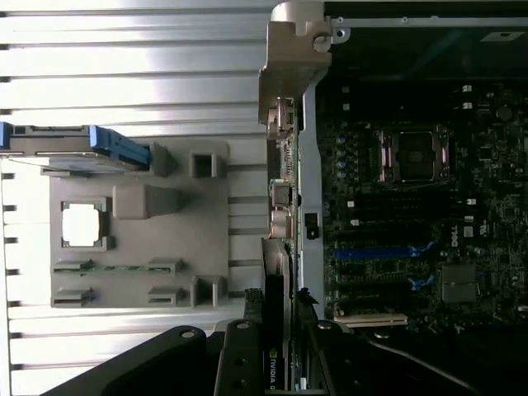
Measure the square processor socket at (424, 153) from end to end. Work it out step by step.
Physical size: about 8.4 cm
Edge pixels: (381, 155), (448, 153)
Size in pixels = sqrt((448 - 381)^2 + (155 - 153)^2) = 67 px
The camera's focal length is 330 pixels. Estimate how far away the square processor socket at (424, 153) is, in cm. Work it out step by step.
Depth = focal length * physical size / size in pixels = 330 * 8.4 / 67 = 41.4 cm
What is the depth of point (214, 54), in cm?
40.8
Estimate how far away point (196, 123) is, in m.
0.408
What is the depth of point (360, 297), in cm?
39.6
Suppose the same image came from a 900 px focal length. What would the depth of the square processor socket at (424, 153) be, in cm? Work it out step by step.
Depth = focal length * physical size / size in pixels = 900 * 8.4 / 67 = 112.8 cm
